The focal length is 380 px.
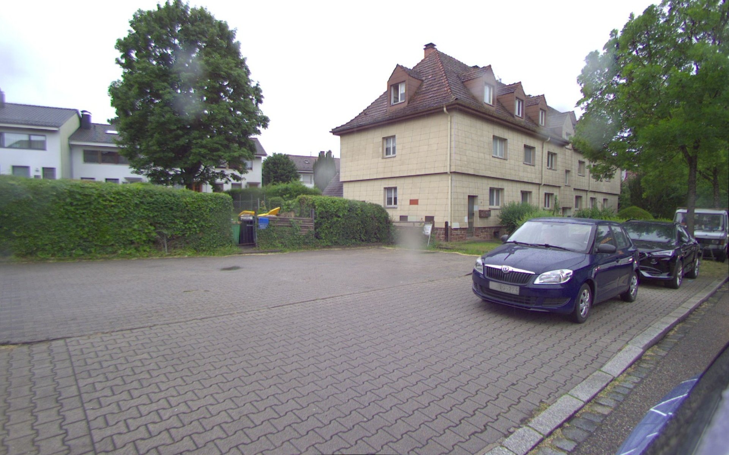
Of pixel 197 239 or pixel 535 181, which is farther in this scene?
pixel 535 181

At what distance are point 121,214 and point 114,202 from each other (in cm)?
35

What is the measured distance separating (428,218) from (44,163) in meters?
34.3

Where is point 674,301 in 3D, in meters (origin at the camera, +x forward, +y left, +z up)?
(6.99, -5.84, -1.40)

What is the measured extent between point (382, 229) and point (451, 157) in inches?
176

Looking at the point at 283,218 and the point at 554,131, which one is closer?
the point at 283,218

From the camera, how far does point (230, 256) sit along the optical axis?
1194cm

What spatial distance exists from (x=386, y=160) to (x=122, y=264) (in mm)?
13756

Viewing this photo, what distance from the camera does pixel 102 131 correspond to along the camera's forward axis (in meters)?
39.7

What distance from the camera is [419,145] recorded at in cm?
1865

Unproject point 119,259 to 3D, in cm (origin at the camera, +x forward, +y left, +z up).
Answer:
(1037, 661, -96)

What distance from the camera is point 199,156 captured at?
2556 cm

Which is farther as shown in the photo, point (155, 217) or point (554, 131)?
point (554, 131)

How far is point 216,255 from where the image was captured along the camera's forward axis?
12059mm

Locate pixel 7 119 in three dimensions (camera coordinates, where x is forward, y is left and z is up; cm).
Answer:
(3146, 2936, 835)

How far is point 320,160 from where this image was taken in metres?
37.6

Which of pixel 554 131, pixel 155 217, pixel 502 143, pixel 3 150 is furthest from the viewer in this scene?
pixel 3 150

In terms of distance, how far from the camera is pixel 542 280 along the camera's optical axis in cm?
518

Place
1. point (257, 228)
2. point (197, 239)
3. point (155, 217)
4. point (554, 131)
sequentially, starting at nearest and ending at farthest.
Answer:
1. point (155, 217)
2. point (197, 239)
3. point (257, 228)
4. point (554, 131)

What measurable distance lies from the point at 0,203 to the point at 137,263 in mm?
3287

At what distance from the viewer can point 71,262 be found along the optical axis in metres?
9.50

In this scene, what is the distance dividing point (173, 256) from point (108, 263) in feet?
6.31

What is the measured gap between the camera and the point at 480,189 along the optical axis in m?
19.0
